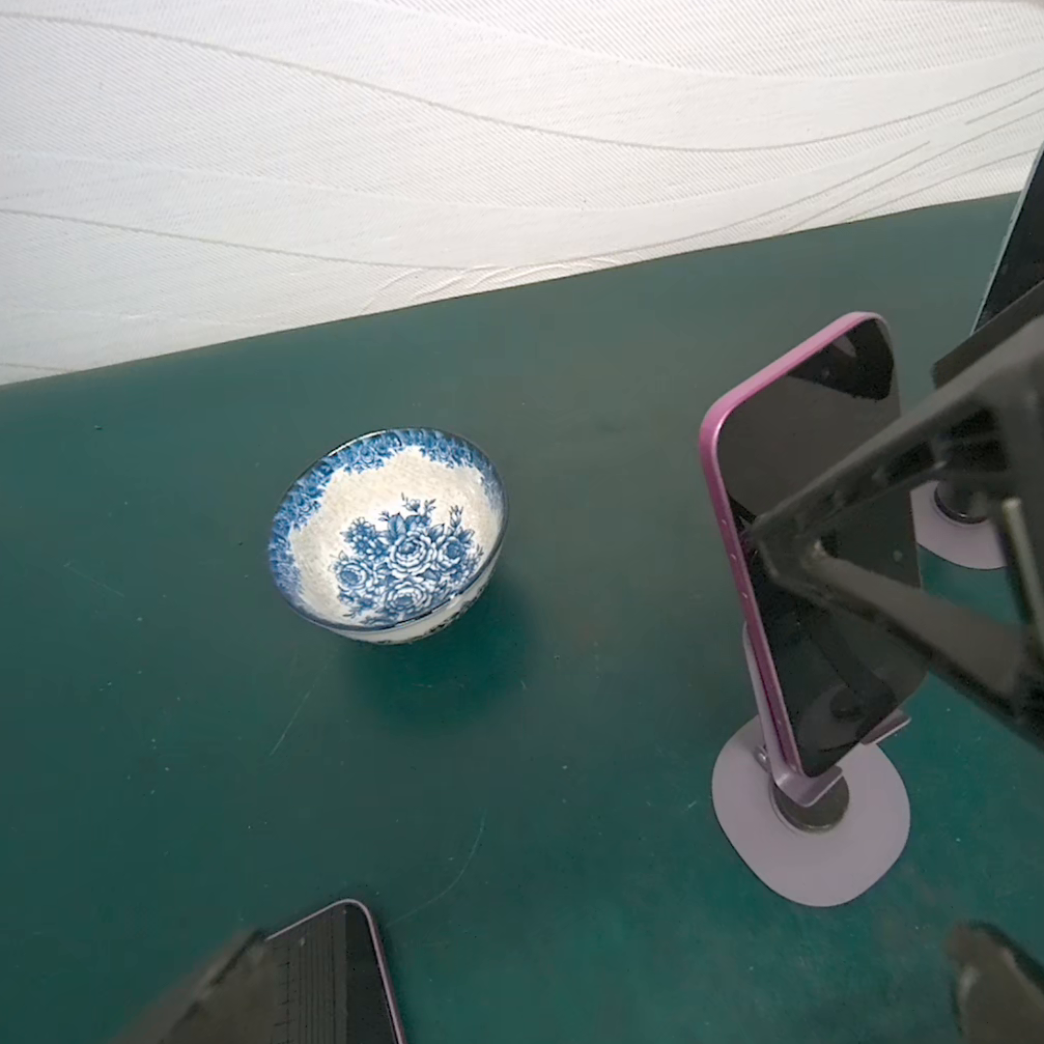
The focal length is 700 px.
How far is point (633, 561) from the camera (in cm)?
39.6
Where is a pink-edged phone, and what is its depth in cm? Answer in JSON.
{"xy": [840, 674], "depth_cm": 24.7}
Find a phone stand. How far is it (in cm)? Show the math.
Position in the image: (819, 835)
Edge pixels: (718, 756), (907, 795)
Span in pixels = sqrt((907 - 718)**2 + (795 - 756)**2) = 193 px
Real span ~ 8.6 cm
Depth = focal length * real span / span in pixels = 700 * 8.6 / 193 = 31.2 cm
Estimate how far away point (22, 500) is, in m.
0.45
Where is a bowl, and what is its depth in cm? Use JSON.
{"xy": [390, 518], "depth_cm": 39.6}
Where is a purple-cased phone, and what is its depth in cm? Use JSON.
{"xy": [819, 342], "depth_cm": 19.7}
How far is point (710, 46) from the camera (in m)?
0.46
